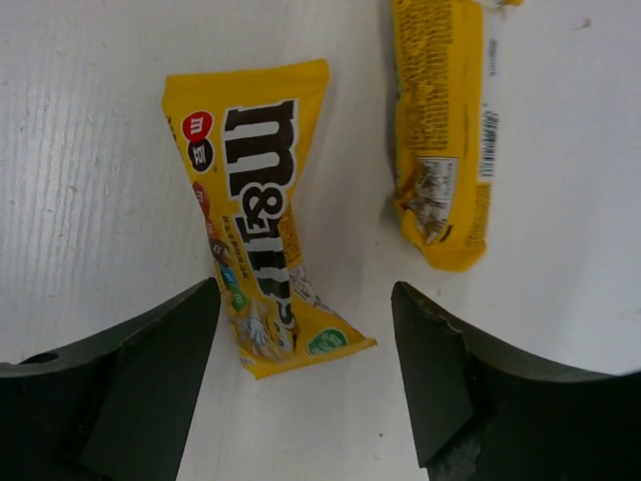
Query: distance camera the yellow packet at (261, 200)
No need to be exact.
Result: The camera is 13cm from the yellow packet at (261, 200).
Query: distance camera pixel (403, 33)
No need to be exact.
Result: The camera is 15cm from pixel (403, 33).
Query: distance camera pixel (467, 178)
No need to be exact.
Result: The camera is 16cm from pixel (467, 178).
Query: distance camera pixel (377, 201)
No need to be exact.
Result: The camera is 18cm from pixel (377, 201).
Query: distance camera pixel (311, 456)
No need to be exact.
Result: The camera is 21cm from pixel (311, 456).
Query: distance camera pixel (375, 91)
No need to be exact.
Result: The camera is 17cm from pixel (375, 91).
